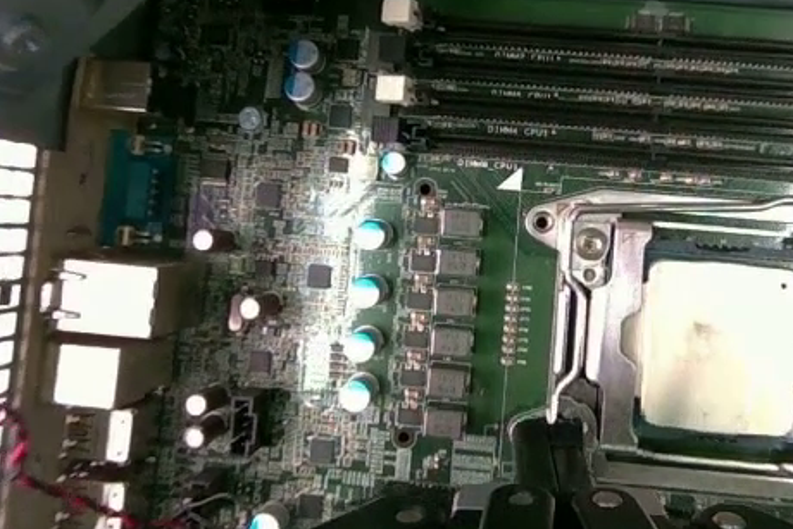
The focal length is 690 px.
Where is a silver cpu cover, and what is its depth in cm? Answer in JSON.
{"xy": [735, 347], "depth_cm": 17.1}
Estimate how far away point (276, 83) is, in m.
0.19
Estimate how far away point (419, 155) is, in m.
0.19
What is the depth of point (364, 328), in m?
0.18
